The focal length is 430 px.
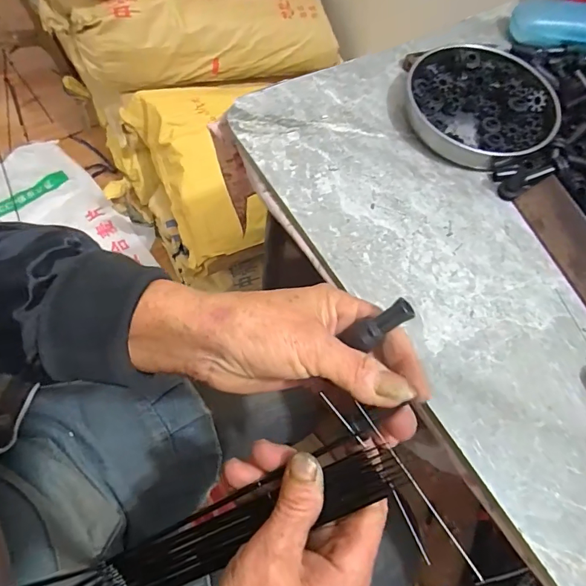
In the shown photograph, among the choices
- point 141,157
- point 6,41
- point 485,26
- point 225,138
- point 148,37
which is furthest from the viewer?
point 6,41

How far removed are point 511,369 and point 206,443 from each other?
298 millimetres

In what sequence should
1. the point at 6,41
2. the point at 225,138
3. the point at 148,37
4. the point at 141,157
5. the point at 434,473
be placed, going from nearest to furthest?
1. the point at 225,138
2. the point at 148,37
3. the point at 434,473
4. the point at 141,157
5. the point at 6,41

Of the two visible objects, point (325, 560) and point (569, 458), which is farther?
point (569, 458)

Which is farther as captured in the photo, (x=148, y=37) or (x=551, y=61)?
(x=148, y=37)

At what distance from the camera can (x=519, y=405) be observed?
1.019 feet

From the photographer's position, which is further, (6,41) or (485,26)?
(6,41)

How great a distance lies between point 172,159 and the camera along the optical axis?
93.6 cm

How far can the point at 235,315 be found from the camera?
0.741 ft

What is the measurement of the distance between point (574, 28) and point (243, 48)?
774 mm

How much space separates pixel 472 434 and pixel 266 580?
0.168 metres

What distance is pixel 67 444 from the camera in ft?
1.270

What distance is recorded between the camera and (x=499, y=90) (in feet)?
1.395

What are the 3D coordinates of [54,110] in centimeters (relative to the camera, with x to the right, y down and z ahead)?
(-84.2, -64.2, 152.7)

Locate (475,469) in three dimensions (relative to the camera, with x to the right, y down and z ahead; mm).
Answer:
(122, 118, 290)

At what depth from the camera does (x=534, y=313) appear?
1.127 ft

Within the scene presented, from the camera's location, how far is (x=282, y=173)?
38.0 cm

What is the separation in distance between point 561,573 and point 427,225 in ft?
0.844

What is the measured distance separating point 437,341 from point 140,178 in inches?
42.78

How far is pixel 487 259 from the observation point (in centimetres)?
36.1

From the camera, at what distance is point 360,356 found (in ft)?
0.781

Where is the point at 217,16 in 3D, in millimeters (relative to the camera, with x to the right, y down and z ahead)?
(-175, -642, 1006)

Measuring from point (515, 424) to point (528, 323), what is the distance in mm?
82
